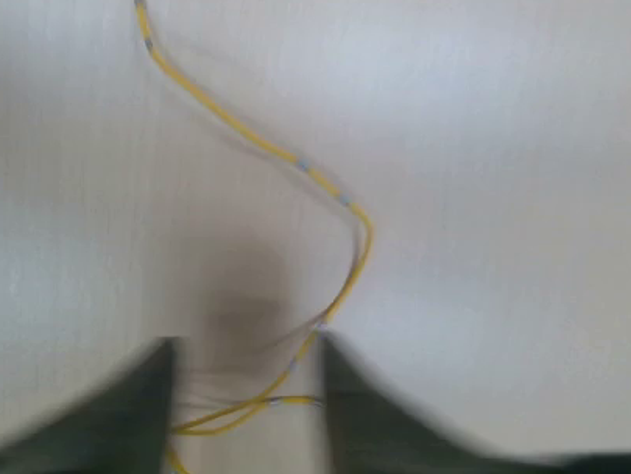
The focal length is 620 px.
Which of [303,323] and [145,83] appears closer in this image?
[145,83]

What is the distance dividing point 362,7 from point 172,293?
0.292 feet

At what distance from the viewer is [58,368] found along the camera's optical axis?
16.5 cm

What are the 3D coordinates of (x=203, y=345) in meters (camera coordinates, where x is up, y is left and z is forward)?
(-0.030, 0.032, 0.171)

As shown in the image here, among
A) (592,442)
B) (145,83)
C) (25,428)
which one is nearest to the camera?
(25,428)

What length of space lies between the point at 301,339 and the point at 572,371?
0.279 ft

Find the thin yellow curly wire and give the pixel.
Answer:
(234, 128)

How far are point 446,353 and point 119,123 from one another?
0.112 metres

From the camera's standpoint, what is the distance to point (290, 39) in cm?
15.6

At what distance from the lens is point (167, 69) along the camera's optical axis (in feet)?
0.502

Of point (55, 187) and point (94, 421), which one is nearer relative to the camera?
point (94, 421)

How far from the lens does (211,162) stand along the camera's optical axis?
0.160m

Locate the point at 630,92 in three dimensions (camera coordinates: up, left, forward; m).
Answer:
(0.039, -0.085, 0.174)

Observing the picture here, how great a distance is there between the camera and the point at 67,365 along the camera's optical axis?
0.166m

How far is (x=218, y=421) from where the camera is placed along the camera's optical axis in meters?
0.177

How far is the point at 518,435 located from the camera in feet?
0.637

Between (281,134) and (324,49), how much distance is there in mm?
24

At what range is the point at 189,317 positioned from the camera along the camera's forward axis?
16.8 centimetres
